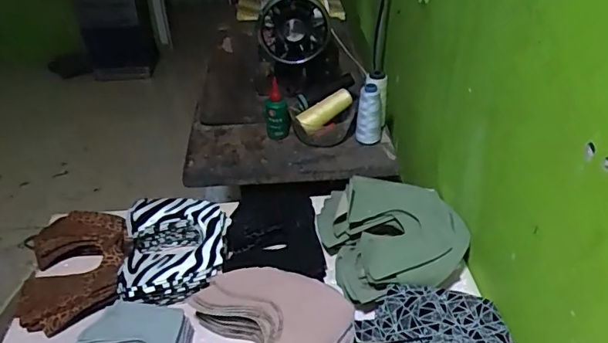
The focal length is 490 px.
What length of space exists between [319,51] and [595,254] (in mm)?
682

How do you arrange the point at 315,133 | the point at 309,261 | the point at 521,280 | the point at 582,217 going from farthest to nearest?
1. the point at 315,133
2. the point at 309,261
3. the point at 521,280
4. the point at 582,217

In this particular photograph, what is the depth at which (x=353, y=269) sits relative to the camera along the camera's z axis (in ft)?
2.045

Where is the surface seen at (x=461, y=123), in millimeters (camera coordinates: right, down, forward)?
(219, -67, 681)

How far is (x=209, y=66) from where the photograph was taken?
1128mm

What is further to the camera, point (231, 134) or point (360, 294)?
point (231, 134)

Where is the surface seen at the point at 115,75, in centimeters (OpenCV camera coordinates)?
(-98.9, -50.4, 257.1)

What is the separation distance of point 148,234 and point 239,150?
0.280 m

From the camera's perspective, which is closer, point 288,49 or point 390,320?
point 390,320

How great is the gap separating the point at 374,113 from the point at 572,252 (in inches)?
19.62

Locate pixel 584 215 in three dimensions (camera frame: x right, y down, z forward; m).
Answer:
(0.236, 0.037, 0.413)

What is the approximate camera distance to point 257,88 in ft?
3.586

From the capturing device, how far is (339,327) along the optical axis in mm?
538

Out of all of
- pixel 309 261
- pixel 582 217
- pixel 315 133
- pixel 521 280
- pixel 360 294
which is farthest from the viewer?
pixel 315 133

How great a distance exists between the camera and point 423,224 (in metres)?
0.661

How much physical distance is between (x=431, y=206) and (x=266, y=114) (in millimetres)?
372

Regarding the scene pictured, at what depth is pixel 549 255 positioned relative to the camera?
0.479 meters

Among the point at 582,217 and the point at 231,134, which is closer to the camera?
the point at 582,217

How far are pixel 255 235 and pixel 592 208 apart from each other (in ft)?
1.448

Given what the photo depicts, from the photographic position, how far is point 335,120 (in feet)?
3.020

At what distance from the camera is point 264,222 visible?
71.9 centimetres

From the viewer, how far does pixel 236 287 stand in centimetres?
60.2

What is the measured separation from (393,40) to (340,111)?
220 mm
